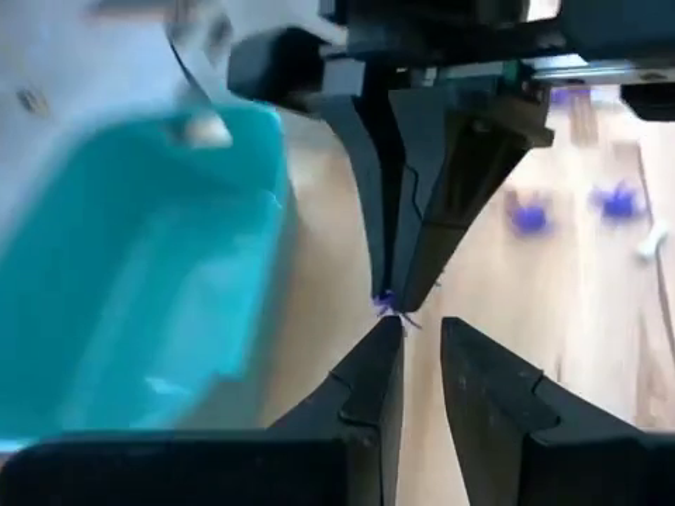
The surface at 128,44 — depth? Reply in plain English.
Answer:
It's 253.5 cm away.
Estimate the camera's range to the surface at 360,307. Reply in plain English.
Answer:
Roughly 27.1 cm from the viewpoint.
Say which is nearer to the lens: the surface at 94,406 or the surface at 450,180. Reply in plain English.
Answer:
The surface at 450,180, it seems.
So how far away from us is the surface at 594,316 in this picture? Reply in plain English.
Answer:
About 23.1 cm.
What's the z-distance of the surface at 664,267 from the camera? Reply in plain English.
Answer:
It's about 23.6 cm away.
